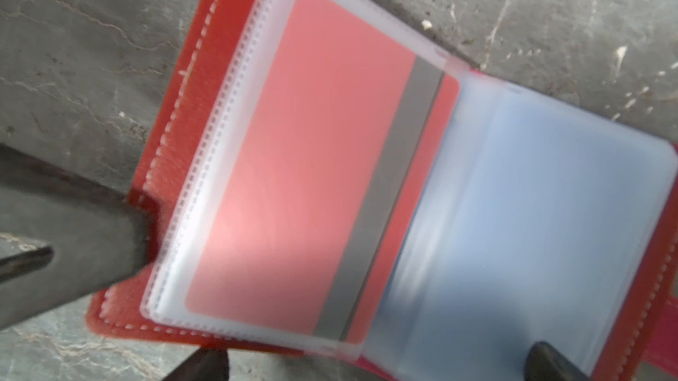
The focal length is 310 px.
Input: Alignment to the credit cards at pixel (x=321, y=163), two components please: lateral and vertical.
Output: Left by 0.015 metres, up by 0.053 metres.
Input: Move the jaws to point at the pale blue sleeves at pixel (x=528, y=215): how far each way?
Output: Right by 0.048 metres, up by 0.035 metres.
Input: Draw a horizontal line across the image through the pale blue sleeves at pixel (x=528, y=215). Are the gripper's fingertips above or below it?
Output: Below.
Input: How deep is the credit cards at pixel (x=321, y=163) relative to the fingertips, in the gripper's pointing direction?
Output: 0.016 metres.
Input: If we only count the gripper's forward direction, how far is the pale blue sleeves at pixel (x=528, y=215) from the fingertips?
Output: 0.019 metres.
